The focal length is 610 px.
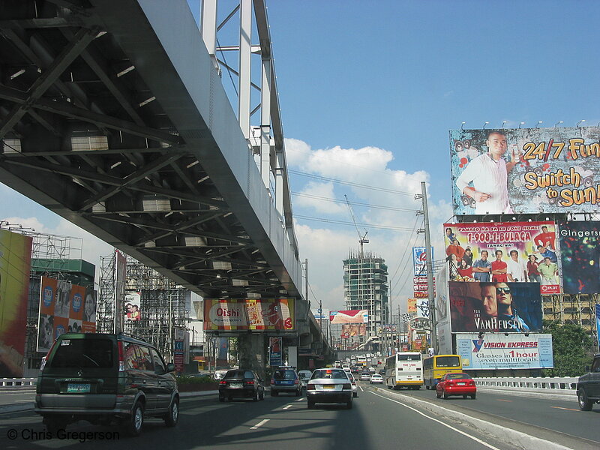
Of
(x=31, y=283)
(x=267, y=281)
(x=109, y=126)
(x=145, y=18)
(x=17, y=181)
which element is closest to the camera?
(x=145, y=18)

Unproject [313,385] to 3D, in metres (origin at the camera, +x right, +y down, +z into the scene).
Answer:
(0.49, 5.66, 21.47)

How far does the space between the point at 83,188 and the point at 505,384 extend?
133ft

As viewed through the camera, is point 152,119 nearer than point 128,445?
No

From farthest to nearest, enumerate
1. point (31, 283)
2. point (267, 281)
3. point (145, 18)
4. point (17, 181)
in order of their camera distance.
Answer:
point (31, 283) → point (267, 281) → point (17, 181) → point (145, 18)

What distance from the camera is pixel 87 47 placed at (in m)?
11.2

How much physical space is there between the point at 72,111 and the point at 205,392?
28013 millimetres

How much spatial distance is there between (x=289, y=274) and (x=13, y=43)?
27802 mm

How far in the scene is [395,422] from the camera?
52.4ft

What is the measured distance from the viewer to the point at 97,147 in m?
15.6

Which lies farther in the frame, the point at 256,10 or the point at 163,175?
the point at 256,10

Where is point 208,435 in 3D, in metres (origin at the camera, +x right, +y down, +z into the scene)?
(-1.85, 4.26, 12.36)

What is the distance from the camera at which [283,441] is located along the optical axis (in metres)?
11.7

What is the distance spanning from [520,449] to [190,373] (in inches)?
2683

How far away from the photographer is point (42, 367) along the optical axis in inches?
441

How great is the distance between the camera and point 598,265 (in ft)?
259

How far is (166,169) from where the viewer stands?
64.4 ft

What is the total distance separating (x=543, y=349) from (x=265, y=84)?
4897 cm

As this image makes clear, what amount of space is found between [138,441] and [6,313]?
151 feet

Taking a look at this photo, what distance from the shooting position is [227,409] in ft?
70.1

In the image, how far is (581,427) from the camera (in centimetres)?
1422

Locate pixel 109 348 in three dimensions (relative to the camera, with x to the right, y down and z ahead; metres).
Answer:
(-3.48, 2.26, 11.16)

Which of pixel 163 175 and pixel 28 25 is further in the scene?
pixel 163 175
